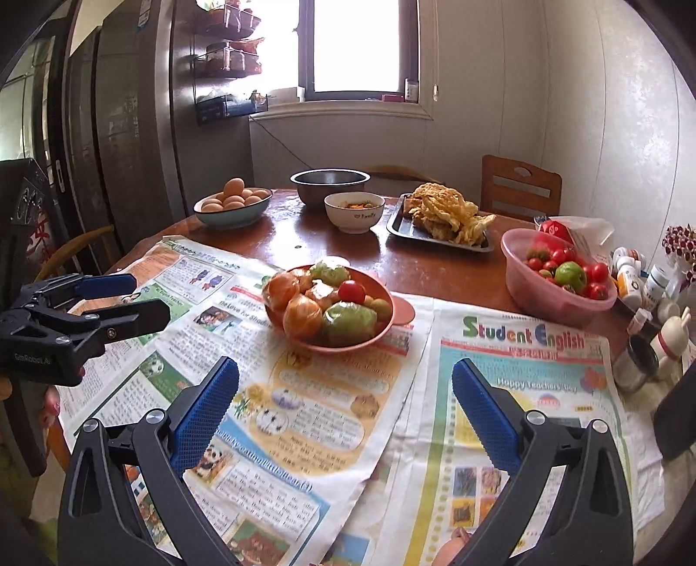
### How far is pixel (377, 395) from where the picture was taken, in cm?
22.4 cm.

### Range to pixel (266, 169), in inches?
50.1 in.

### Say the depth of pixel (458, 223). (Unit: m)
0.455 m.

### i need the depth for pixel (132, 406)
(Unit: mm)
187 mm.

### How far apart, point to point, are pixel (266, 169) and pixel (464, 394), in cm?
142.9 cm.

